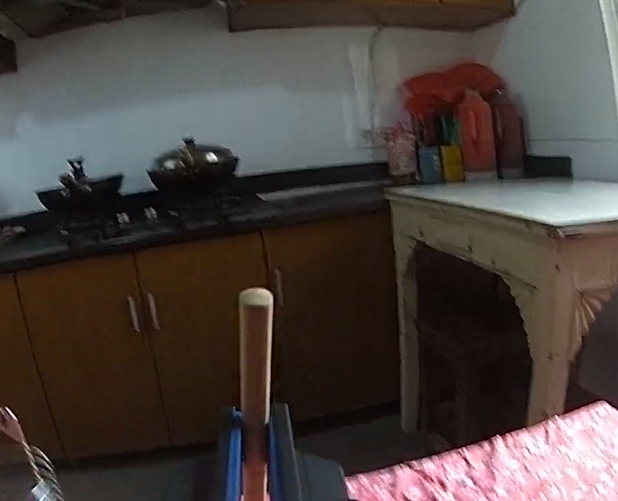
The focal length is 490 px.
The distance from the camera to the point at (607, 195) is 1.05m.
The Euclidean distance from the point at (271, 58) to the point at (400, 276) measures 1.04m.
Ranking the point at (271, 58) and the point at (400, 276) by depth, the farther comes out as the point at (271, 58).
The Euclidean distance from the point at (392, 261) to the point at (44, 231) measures 1.25m.
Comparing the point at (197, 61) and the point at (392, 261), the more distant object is the point at (197, 61).
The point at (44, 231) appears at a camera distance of 1.64m.
